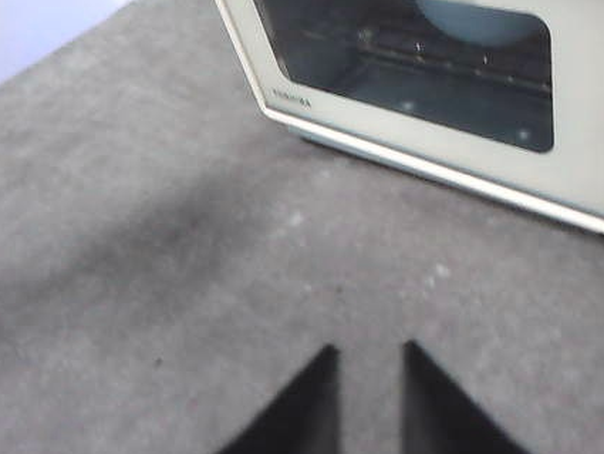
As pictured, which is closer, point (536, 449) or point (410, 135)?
point (536, 449)

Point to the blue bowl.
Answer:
(471, 20)

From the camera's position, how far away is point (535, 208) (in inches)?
15.11

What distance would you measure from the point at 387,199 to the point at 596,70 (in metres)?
0.20

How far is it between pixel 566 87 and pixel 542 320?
0.13 metres

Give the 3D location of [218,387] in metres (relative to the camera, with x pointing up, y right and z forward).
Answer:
(-0.096, -0.049, 0.394)

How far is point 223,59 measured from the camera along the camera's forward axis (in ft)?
2.25

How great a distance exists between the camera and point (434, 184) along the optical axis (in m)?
0.46

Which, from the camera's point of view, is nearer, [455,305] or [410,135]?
[455,305]

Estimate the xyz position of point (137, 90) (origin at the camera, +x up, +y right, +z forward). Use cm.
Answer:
(14.3, -17.1, 68.9)

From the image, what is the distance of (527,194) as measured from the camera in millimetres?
384

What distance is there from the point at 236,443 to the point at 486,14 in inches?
11.11

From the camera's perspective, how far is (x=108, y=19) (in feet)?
2.76

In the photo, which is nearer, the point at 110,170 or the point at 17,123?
the point at 110,170

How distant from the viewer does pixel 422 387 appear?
0.10 metres

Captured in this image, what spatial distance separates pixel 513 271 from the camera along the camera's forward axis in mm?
388

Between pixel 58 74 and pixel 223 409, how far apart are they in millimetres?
529

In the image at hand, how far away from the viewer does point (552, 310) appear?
0.36 meters
